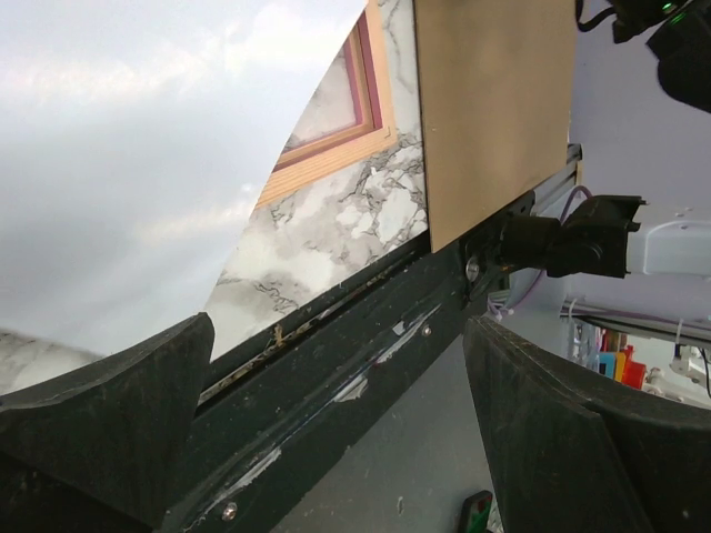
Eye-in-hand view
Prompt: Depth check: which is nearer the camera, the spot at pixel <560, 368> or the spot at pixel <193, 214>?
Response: spot at pixel <560, 368>

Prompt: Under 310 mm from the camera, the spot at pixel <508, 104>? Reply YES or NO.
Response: NO

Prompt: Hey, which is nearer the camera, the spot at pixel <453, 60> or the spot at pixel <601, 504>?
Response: spot at pixel <601, 504>

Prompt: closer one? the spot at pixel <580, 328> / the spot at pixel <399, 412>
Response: spot at pixel <399, 412>

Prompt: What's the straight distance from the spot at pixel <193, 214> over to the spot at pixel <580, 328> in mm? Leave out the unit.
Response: 880

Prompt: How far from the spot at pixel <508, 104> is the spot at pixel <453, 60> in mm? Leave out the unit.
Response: 131

